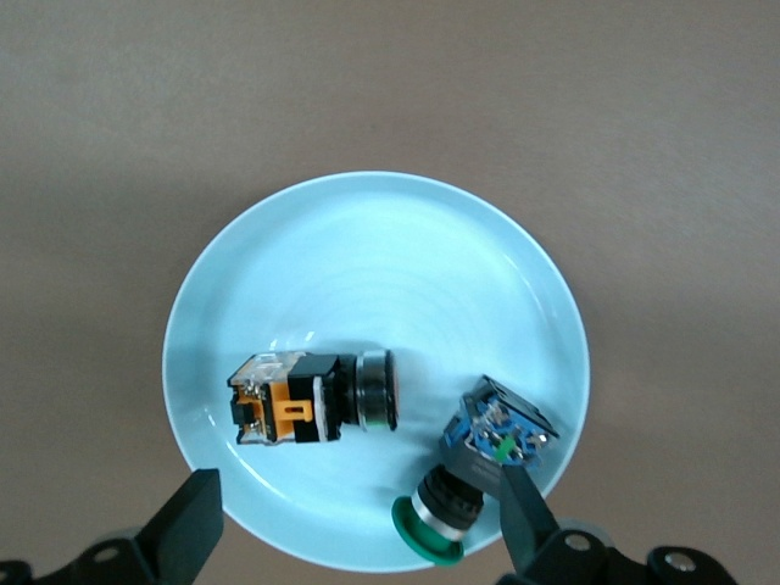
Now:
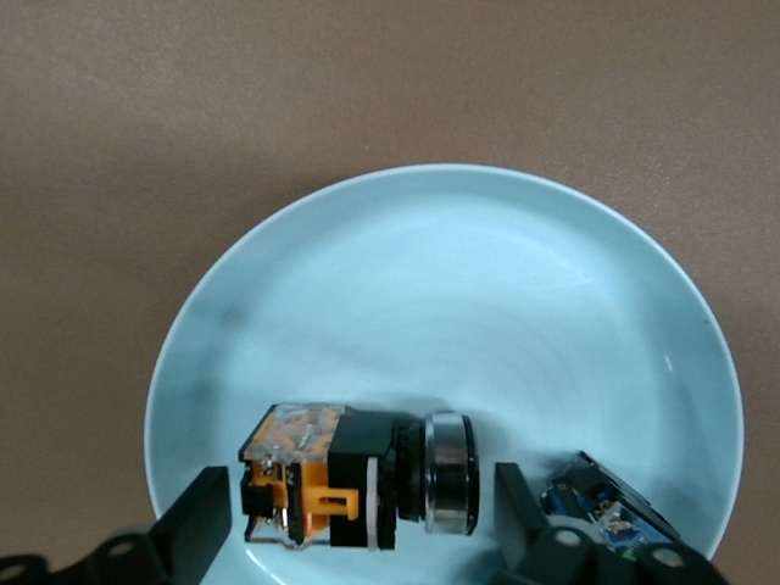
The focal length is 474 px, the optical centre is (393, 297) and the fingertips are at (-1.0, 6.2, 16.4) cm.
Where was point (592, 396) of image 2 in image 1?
[488, 335]
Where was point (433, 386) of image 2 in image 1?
[369, 333]
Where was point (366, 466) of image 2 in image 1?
[312, 382]
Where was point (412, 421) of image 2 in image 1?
[351, 356]
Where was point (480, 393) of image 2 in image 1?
[404, 335]
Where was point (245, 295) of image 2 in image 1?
[226, 275]
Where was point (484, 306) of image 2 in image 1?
[401, 271]
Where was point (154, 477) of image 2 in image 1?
[172, 409]
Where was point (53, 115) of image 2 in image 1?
[81, 157]
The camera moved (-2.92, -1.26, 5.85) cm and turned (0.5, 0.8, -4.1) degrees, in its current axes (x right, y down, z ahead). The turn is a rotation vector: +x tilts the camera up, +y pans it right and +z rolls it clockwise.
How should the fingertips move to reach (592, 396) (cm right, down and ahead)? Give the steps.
Same point in image 1: (488, 335)
Lens distortion: small
Without the rotation = (488, 335) rotated by (-0.5, -0.8, 4.1) degrees = (478, 346)
Parallax in x = 478 - 592 = -114 px
Pixels from centre = 478 - 393 = 85 px
Depth = (focal length * move right - pixels from centre * move ahead) / parallax = (474 * (-2.92) - 85 * 5.85) / (-114) = (-1384.08 - 497.25) / (-114) = -1881.33 / (-114) = 16.5 cm
Right of the camera = (x - centre x) * depth / focal length = (592 - 393) * 16.5 / 474 = 6.9 cm
Down from the camera = (y - centre y) * depth / focal length = (396 - 297) * 16.5 / 474 = 3.4 cm
Offset = (right, down, depth) - fingertips = (6.9, 3.4, 16.5) - (-1.0, 6.2, 16.4) = (7.9, -2.8, 0.1) cm
If I closed now, would that point be between the fingertips? no
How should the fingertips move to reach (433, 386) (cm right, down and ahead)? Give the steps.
Same point in image 1: (369, 333)
Lens distortion: small
Without the rotation = (369, 333) rotated by (-0.5, -0.8, 4.1) degrees = (360, 335)
Parallax in x = 360 - 433 = -73 px
Pixels from centre = 360 - 393 = -33 px
Depth = (focal length * move right - pixels from centre * move ahead) / parallax = (474 * (-2.92) - (-33) * 5.85) / (-73) = (-1384.08 - (-193.05)) / (-73) = -1191.03 / (-73) = 16.3 cm
Right of the camera = (x - centre x) * depth / focal length = (433 - 393) * 16.3 / 474 = 1.4 cm
Down from the camera = (y - centre y) * depth / focal length = (386 - 297) * 16.3 / 474 = 3.1 cm
Offset = (right, down, depth) - fingertips = (1.4, 3.1, 16.3) - (-1.0, 6.2, 16.4) = (2.4, -3.1, -0.1) cm
If I closed now, would that point be between the fingertips? no
